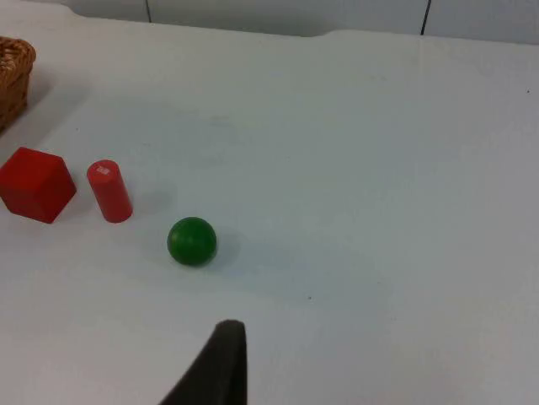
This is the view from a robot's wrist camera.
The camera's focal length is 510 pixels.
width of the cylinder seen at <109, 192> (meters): 0.03
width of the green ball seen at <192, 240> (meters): 0.04
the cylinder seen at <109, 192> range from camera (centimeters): 47
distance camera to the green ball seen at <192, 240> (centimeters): 45
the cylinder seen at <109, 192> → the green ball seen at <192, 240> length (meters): 0.09
